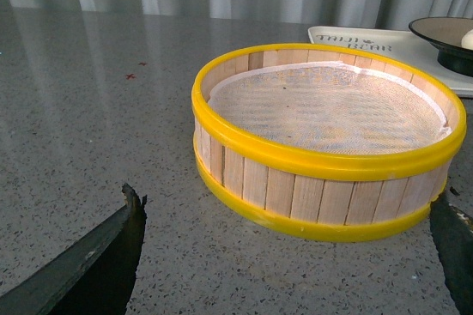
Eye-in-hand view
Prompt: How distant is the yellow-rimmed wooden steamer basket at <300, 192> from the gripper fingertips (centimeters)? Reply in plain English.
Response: 11.2 cm from the fingertips.

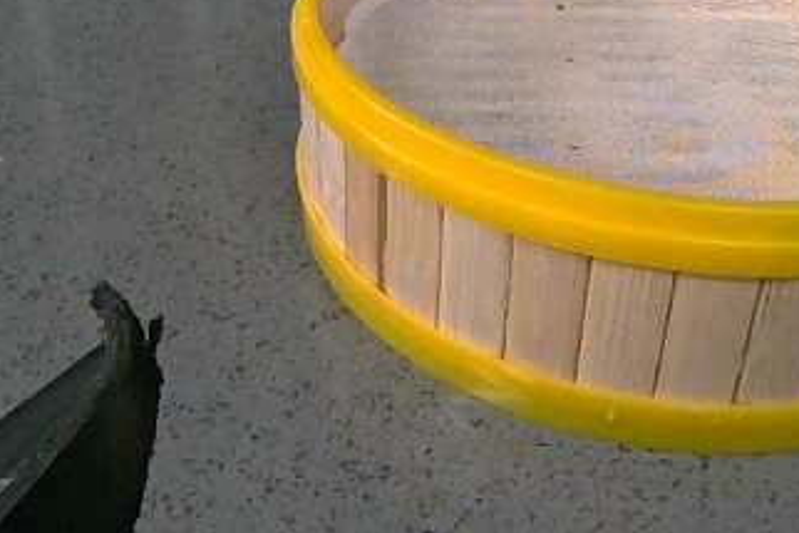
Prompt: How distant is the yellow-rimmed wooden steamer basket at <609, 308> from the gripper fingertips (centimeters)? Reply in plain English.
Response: 11.2 cm from the fingertips.

